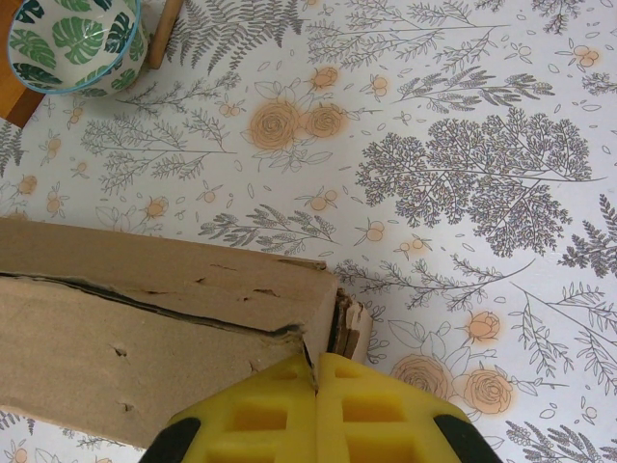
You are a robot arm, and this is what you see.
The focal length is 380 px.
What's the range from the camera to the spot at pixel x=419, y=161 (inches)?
10.8 inches

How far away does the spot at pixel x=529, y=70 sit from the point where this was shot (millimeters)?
272 millimeters

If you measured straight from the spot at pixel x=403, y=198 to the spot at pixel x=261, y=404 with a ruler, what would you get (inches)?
8.7 inches

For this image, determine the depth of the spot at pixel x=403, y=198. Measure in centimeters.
27.0 centimeters

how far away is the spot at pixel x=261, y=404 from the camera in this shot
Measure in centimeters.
7.1 centimeters

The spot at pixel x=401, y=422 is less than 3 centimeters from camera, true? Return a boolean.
False

